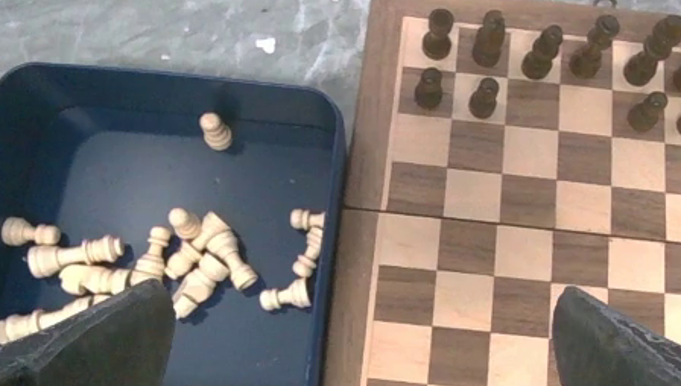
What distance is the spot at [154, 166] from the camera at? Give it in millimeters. about 397 millimeters
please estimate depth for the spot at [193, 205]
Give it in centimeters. about 38.9 centimeters
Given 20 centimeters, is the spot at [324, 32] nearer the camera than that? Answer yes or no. no
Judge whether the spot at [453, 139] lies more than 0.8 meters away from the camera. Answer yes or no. no
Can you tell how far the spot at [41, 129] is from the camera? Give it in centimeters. about 39.8 centimeters
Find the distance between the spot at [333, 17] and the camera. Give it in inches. about 16.7 inches
